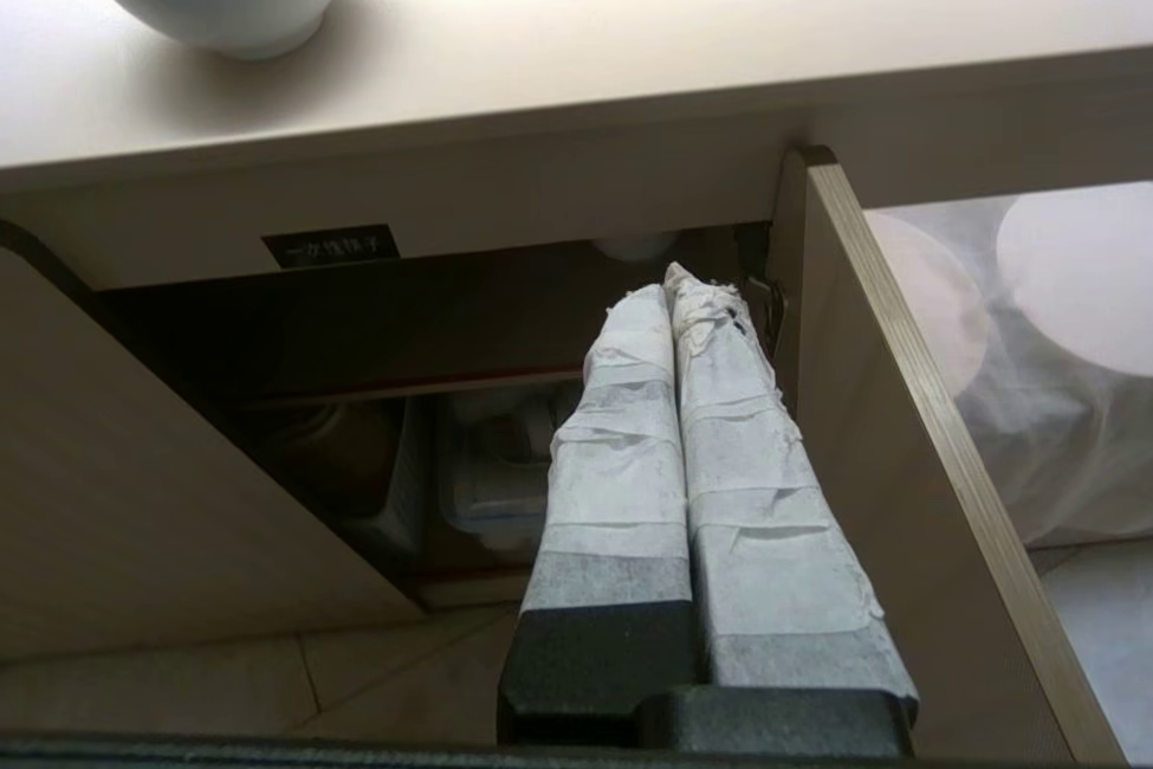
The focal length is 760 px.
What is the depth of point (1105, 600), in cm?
96.3
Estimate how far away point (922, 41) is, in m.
0.323
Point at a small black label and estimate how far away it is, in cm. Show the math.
Pixel: (332, 246)
Edges: (271, 254), (395, 241)
Size in pixels = sqrt((395 - 271)^2 + (254 - 241)^2) = 125 px
True size ≈ 6.4 cm
Depth = focal length * true size / size in pixels = 760 * 6.4 / 125 = 38.9 cm
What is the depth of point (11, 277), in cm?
36.5
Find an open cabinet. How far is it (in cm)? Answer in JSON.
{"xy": [345, 356], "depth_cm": 73.8}
